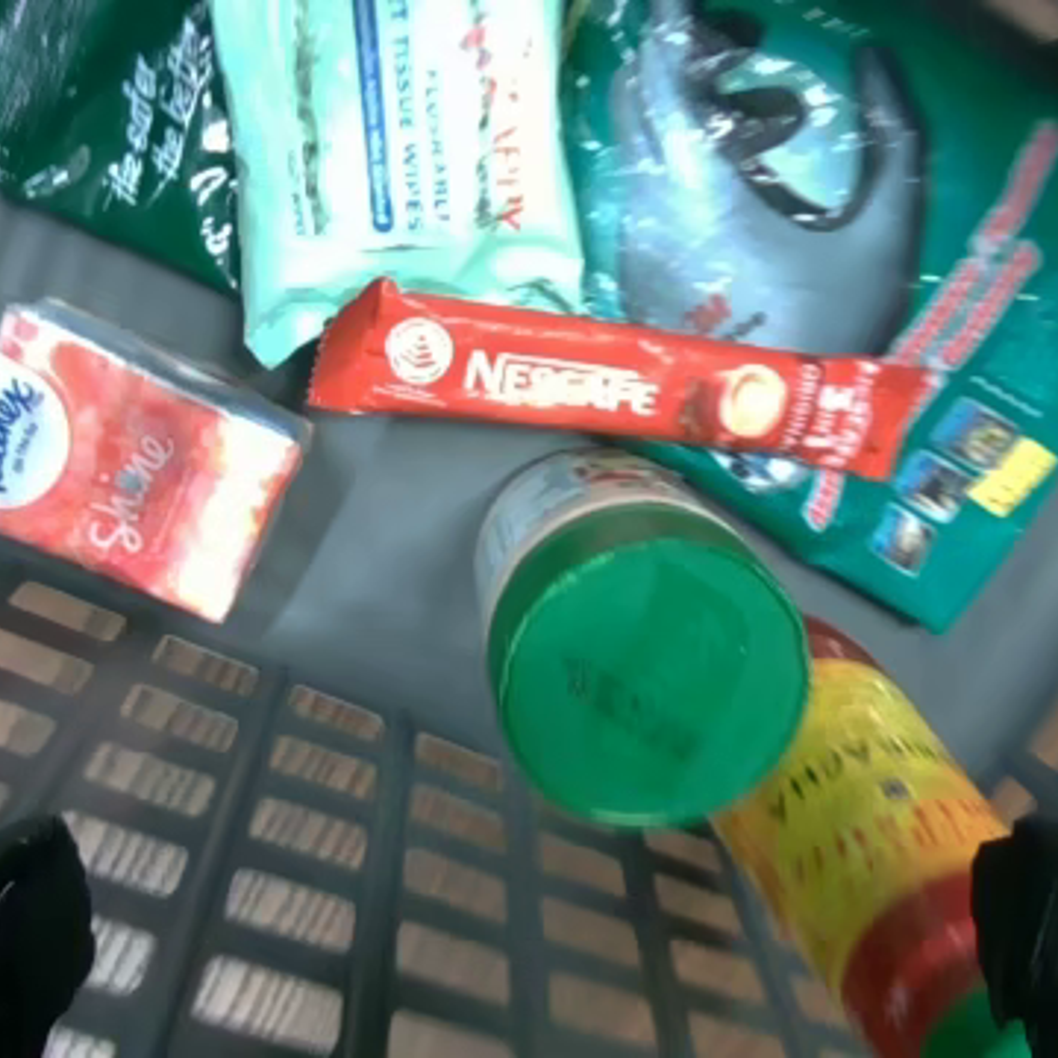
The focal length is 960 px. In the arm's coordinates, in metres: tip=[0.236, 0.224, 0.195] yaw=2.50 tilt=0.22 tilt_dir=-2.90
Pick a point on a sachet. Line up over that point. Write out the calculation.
Sachet: pixel (603, 386)
Going straight down, the gripper lands at: (453, 479)
Offset right in the image ≈ 0.035 m
Offset up in the image ≈ 0.029 m
Image right, in the arm's axes = (cos(yaw), sin(yaw)) = (cos(2.50), sin(2.50)) = (-0.801, 0.598)
Image up, in the arm's axes = (-sin(yaw), cos(yaw)) = (-0.598, -0.801)
Move = offset right × image right + offset up × image up = 0.035 × (-0.801, 0.598) + 0.029 × (-0.598, -0.801) = (-0.045, -0.002) m
Goal = tip + move = (0.236, 0.224) + (-0.045, -0.002) = (0.191, 0.222) m
Distance to move = √((-0.045)² + (-0.002)²) = 0.045 m
Lined up to begin with (within 0.02 m)? 0.045 ≥ 0.02, so no
